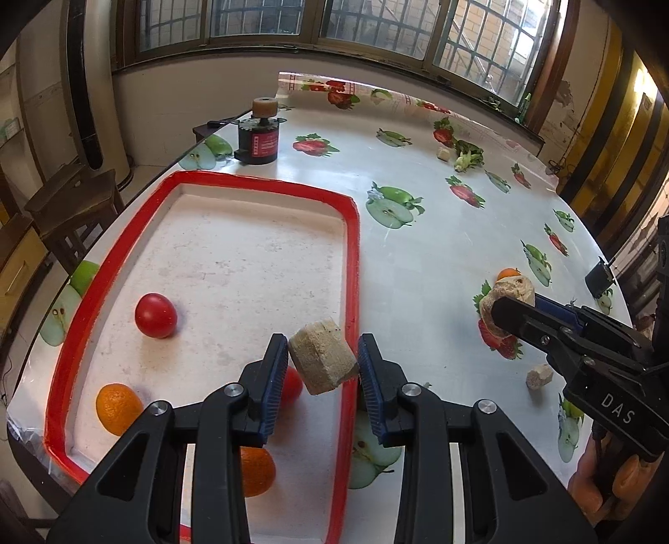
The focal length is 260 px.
- the small chunk at (443, 154) depth from viewpoint: 439mm
- range to the spot at pixel (466, 283): 248mm
- camera depth of the red-edged tray at (352, 260): 215mm
- nearer item, the spot at pixel (411, 330) vs the spot at pixel (195, 184): The spot at pixel (411, 330)
- the spot at pixel (176, 234) or the spot at pixel (284, 54) farther away: The spot at pixel (284, 54)
- depth order the spot at pixel (525, 174) vs the spot at pixel (118, 354) - farther: The spot at pixel (525, 174)
- the red-edged tray at (352, 260) → the spot at pixel (466, 283) length: 136mm
